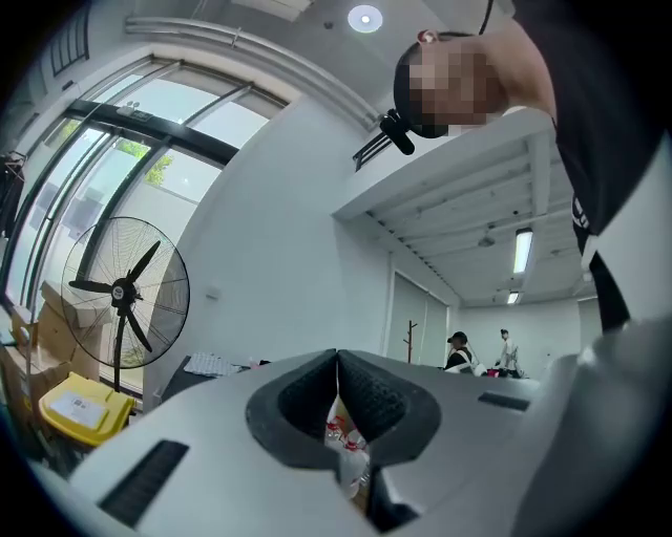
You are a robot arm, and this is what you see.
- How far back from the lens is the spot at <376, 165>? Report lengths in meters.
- approximately 1.381 m
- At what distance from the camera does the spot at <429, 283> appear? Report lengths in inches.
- approximately 129.0 in
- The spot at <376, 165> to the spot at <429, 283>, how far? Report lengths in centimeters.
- approximately 291.0 cm
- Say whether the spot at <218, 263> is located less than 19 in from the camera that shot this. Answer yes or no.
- no
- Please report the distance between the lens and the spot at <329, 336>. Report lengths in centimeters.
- approximately 159.3 cm
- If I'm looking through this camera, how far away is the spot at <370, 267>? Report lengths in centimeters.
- approximately 211.5 cm
